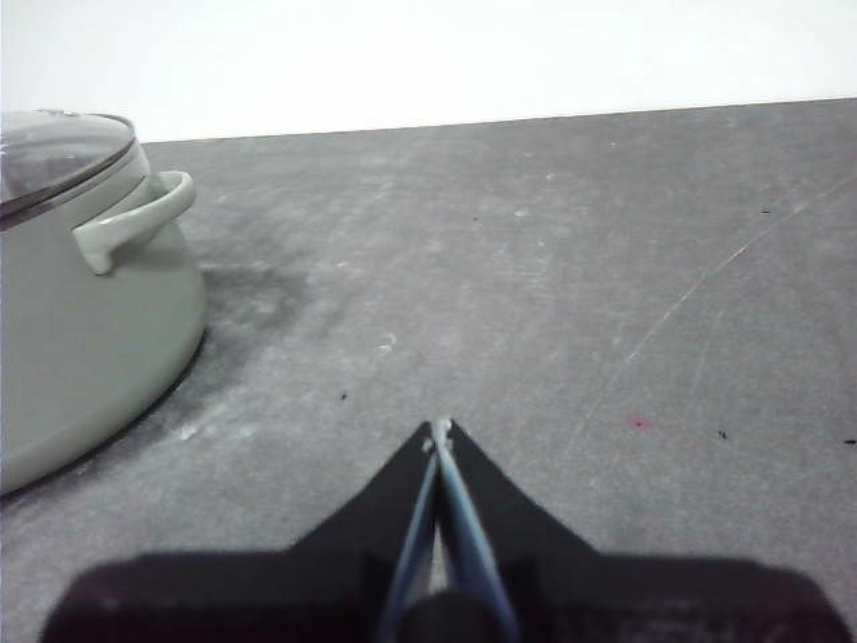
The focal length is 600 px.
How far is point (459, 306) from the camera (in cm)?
40.6
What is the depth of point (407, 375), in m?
0.351
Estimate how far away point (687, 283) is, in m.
0.391
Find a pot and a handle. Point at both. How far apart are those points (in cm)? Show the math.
Pot: pixel (102, 291), depth ≈ 29.2 cm
Handle: pixel (109, 231), depth ≈ 27.8 cm
Difference in the image plane ≈ 2.9 cm
Depth difference = 29.2 - 27.8 = 1.4 cm
Total distance = sqrt(difference in the image plane^2 + depth difference^2) = sqrt(2.9^2 + 1.4^2) = 3.2 cm
